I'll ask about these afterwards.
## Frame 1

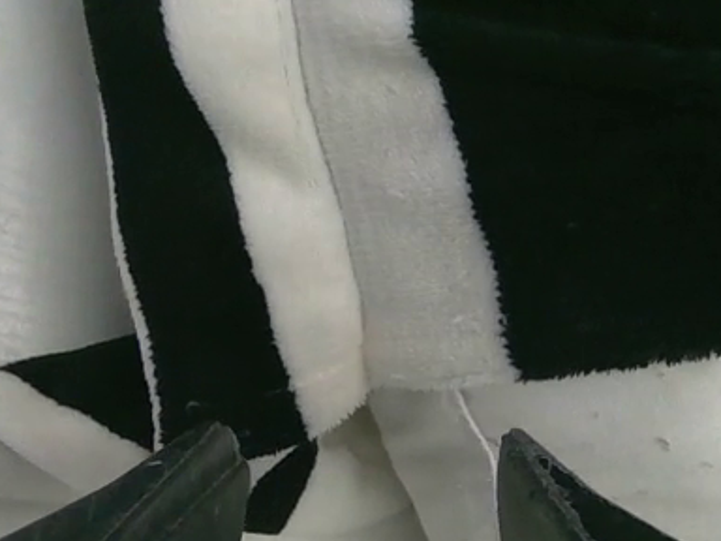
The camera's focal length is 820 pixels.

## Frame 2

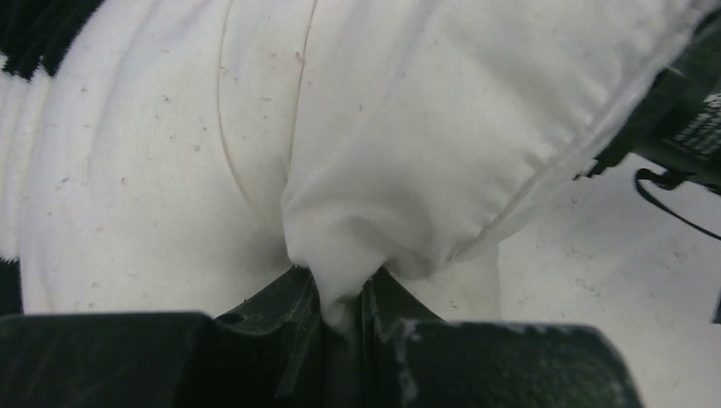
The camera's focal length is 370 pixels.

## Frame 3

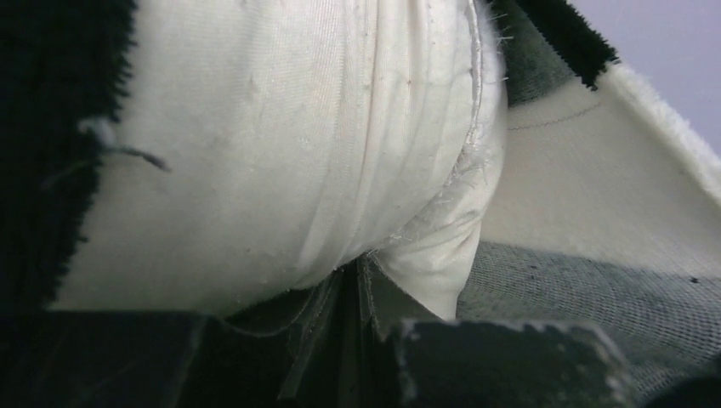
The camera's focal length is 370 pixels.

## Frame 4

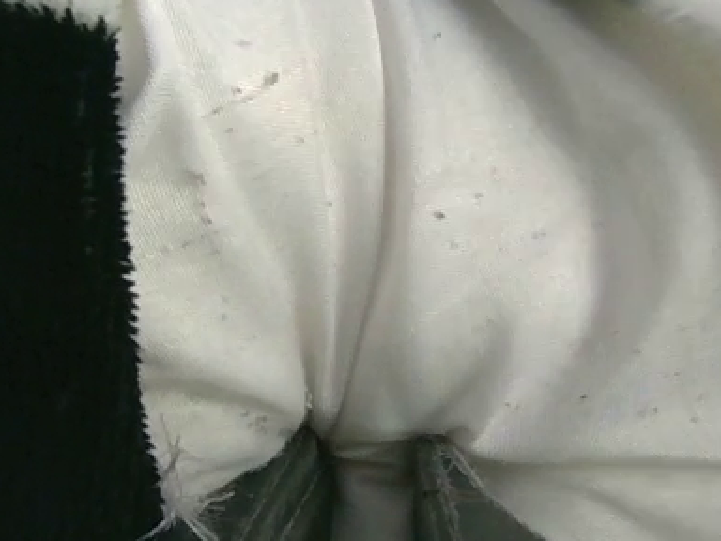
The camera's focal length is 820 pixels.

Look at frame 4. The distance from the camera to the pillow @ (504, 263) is 13 centimeters.
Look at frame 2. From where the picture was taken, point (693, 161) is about 16 centimeters away.
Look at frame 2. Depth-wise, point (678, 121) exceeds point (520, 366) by 12 centimeters.
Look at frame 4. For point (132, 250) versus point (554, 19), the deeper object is point (554, 19).
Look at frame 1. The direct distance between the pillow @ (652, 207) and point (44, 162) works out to 16 centimeters.
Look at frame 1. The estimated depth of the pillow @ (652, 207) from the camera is 17 centimeters.
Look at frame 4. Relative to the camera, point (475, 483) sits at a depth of 11 centimeters.
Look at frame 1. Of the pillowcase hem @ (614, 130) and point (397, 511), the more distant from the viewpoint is point (397, 511).
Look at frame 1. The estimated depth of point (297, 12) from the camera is 19 centimeters.
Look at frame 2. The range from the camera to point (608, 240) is 37 centimeters.
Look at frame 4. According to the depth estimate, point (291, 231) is 11 centimeters from the camera.
